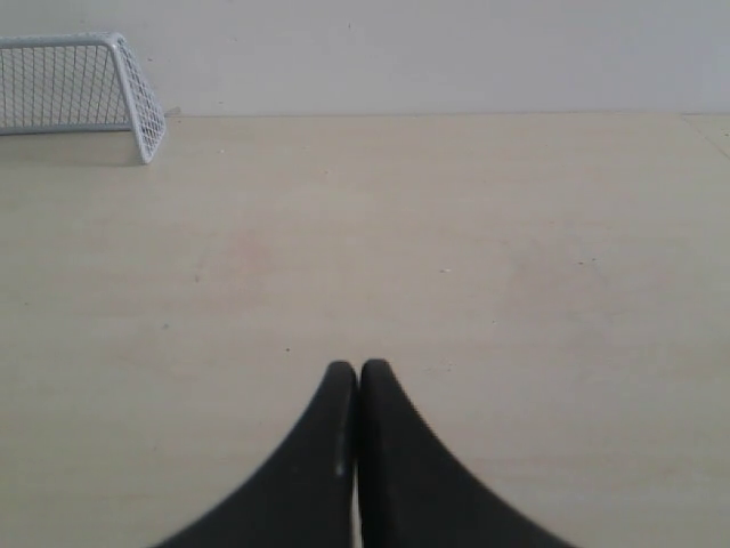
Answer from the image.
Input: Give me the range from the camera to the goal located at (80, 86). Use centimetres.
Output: roughly 63.3 centimetres
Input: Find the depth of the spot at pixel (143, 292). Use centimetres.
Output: roughly 41.8 centimetres
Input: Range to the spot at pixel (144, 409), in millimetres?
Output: roughly 333 millimetres
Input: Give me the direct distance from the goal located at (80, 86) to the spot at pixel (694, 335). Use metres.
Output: roughly 0.639 metres
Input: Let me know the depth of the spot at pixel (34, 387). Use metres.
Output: roughly 0.347 metres
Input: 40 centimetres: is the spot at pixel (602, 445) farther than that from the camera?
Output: no
